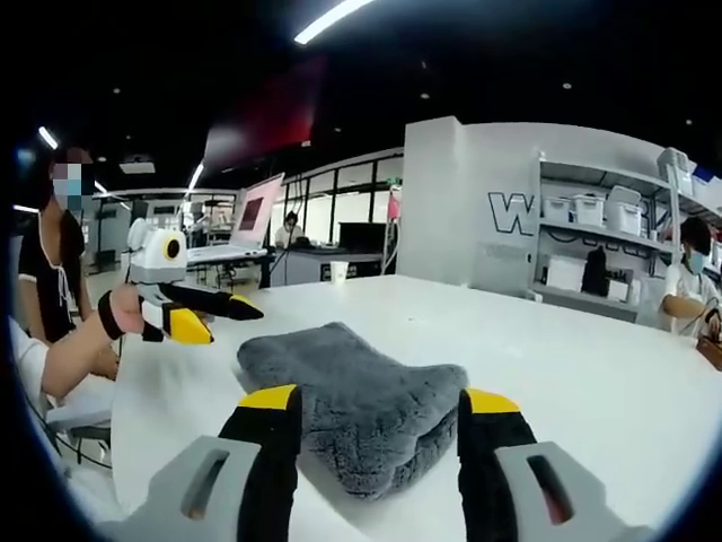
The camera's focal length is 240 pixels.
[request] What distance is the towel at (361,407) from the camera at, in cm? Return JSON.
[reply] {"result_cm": 16.7}
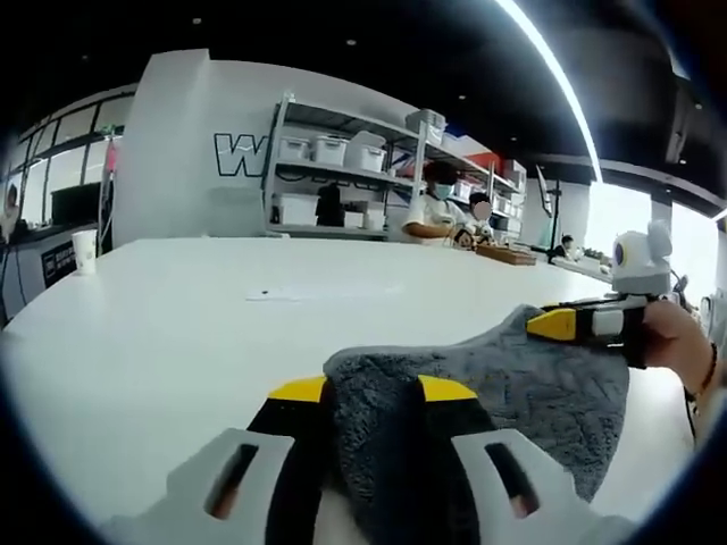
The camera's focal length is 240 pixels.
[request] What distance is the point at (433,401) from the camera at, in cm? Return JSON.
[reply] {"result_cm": 8.3}
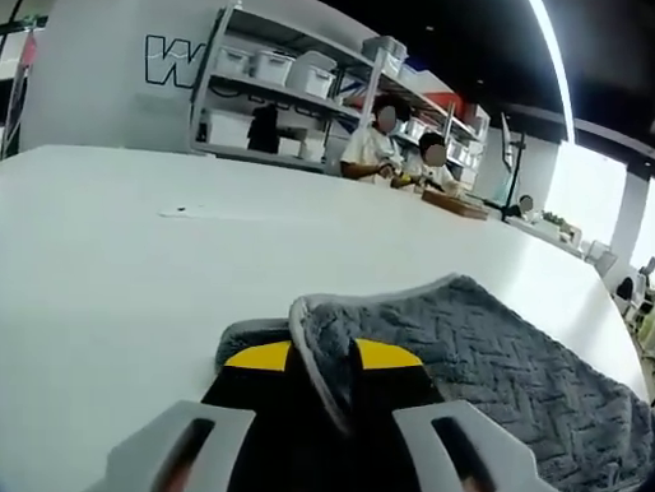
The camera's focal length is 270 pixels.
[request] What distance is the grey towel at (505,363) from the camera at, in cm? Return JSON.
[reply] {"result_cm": 14.2}
